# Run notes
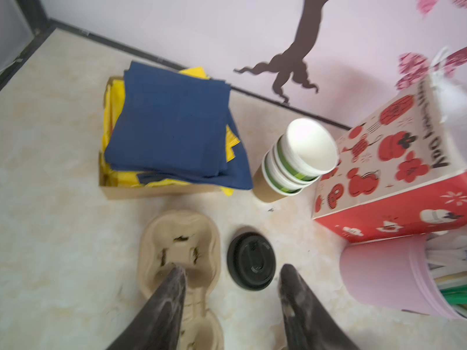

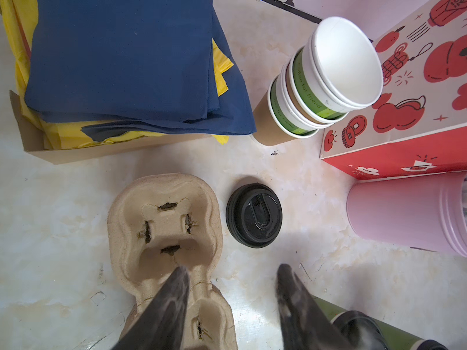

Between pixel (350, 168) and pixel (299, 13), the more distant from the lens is pixel (299, 13).
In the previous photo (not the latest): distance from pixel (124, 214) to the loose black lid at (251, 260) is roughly 22 cm
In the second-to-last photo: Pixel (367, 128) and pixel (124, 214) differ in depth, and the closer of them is pixel (124, 214).
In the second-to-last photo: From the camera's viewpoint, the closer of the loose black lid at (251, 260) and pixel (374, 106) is the loose black lid at (251, 260).
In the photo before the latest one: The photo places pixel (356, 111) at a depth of 63 cm.
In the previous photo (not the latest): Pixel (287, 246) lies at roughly 40 cm from the camera.
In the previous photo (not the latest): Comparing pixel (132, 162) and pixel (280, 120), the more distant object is pixel (280, 120).
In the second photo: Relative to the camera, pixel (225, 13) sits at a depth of 34 cm.
